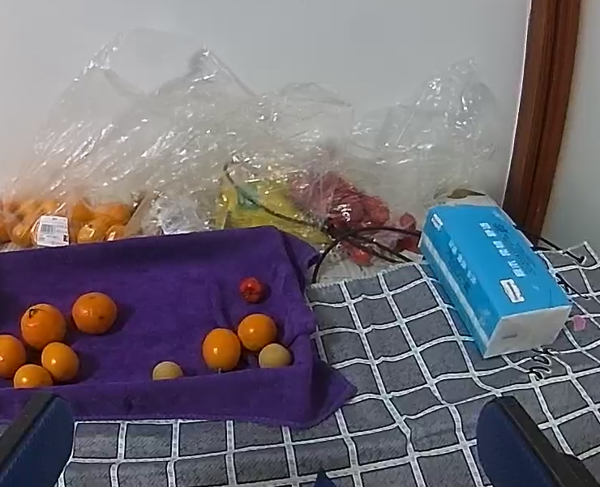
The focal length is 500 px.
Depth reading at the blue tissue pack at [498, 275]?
Approximately 420 millimeters
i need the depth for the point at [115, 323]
Approximately 455 millimeters
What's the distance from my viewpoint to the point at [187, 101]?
Approximately 565 millimeters
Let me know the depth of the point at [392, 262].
Approximately 531 millimeters
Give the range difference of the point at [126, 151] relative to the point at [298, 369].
Approximately 193 millimeters
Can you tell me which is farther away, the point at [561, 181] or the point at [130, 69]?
The point at [561, 181]
